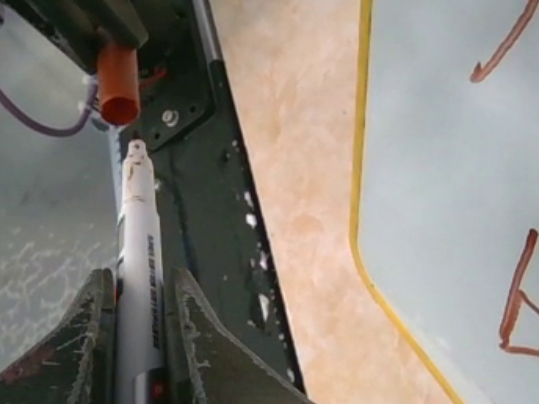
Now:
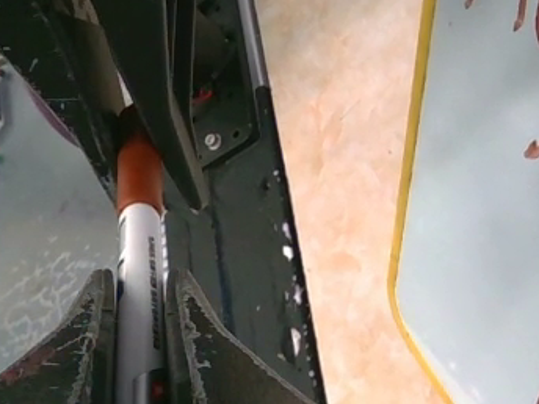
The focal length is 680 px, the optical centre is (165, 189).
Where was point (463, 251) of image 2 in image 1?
[418, 189]
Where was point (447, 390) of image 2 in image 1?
[415, 338]
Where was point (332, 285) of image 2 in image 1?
[297, 248]
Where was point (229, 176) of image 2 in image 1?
[189, 151]
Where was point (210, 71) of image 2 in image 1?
[163, 48]
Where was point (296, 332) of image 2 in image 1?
[264, 298]
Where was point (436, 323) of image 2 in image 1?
[398, 268]
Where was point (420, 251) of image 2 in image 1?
[378, 197]
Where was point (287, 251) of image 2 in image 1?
[250, 219]
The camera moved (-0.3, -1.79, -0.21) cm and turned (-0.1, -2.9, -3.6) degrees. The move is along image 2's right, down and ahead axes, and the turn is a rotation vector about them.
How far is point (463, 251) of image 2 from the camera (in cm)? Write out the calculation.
Match in image 1: (418, 189)
Lens distortion: small
Corrected for the turn = (418, 189) rotated by (0.1, 2.9, 3.6) degrees = (457, 205)
Parallax in y = 205 - 251 = -46 px
Pixels from centre = 205 - 189 = 16 px
Depth = (focal length · move down - pixels from centre · move ahead) / parallax = (680 · (-1.79) - 16 · (-0.21)) / (-46) = (-1217.2 - (-3.36)) / (-46) = -1213.84 / (-46) = 26.4 cm
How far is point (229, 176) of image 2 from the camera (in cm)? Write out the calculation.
Match in image 1: (189, 151)
Lens distortion: small
Corrected for the turn = (189, 151) rotated by (0.1, 2.9, 3.6) degrees = (226, 152)
Parallax in y = 152 - 176 = -24 px
Pixels from centre = 152 - 189 = -37 px
Depth = (focal length · move down - pixels from centre · move ahead) / parallax = (680 · (-1.79) - (-37) · (-0.21)) / (-24) = (-1217.2 - 7.77) / (-24) = -1224.97 / (-24) = 51.0 cm
